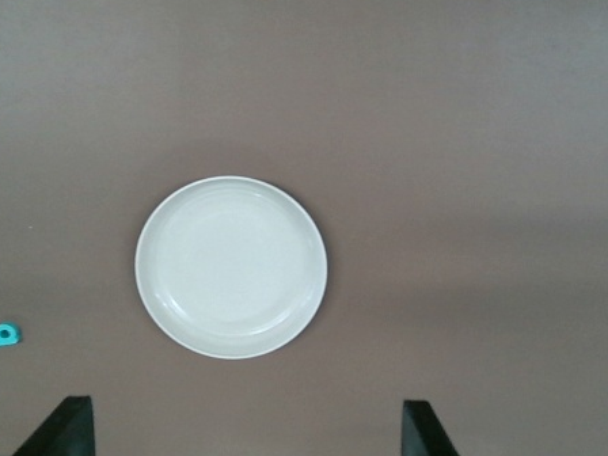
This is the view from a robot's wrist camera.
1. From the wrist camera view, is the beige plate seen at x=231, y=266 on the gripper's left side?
Yes
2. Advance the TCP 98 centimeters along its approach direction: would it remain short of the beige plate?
No
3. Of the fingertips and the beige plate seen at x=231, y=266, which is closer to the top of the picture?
The beige plate seen at x=231, y=266
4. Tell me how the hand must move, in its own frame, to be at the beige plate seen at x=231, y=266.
Left 4.5 centimeters, down 3.6 centimeters, forward 40.2 centimeters
